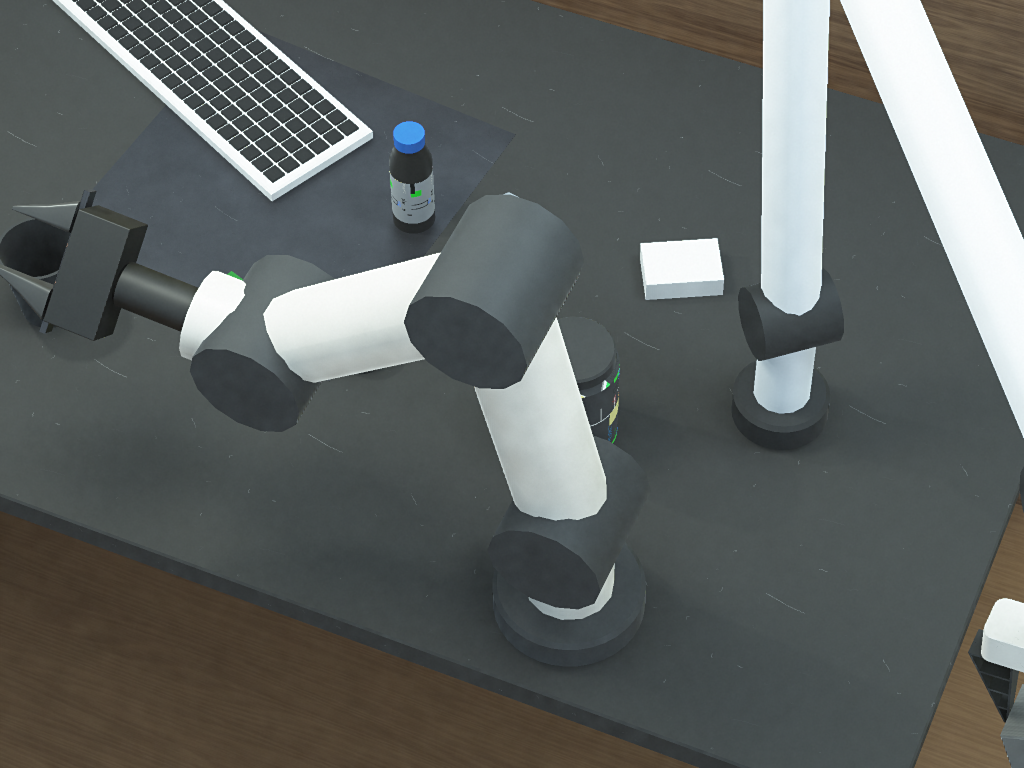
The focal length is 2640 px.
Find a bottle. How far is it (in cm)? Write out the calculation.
Location: (411, 179)
Opposite edges: (390, 178), (432, 176)
Size in the image = √((432 - 390)² + (178 - 176)²) = 42 px
Physical size ≈ 4.1 cm
Depth = focal length × physical size / size in the image = 2640 × 4.1 / 42 = 257.7 cm
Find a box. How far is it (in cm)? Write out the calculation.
Location: (681, 269)
Opposite edges: (642, 271), (721, 266)
Size in the image = √((721 - 642)² + (271 - 266)²) = 79 px
Physical size ≈ 7.6 cm
Depth = focal length × physical size / size in the image = 2640 × 7.6 / 79 = 254.0 cm
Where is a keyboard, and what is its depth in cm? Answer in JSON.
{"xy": [227, 85], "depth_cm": 271.4}
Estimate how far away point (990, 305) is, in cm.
182.5
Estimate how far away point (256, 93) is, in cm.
270.7
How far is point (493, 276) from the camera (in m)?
1.986
